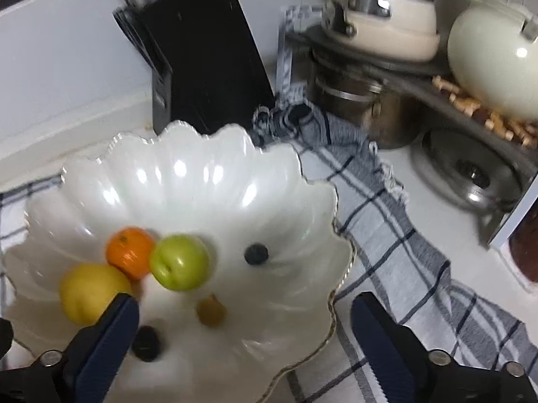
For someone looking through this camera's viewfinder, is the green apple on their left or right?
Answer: left
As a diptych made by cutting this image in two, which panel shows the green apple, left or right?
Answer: left
